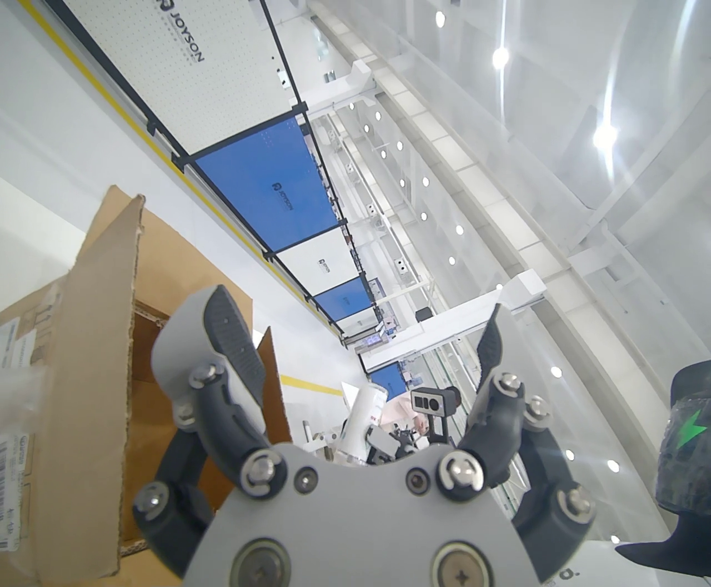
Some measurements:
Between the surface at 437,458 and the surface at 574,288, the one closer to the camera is the surface at 437,458.
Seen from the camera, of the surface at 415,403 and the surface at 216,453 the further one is the surface at 415,403.
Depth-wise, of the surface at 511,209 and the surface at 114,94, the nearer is the surface at 114,94.
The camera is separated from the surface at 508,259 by 5.17 m.
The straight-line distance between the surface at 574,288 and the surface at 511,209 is 1.78 m.
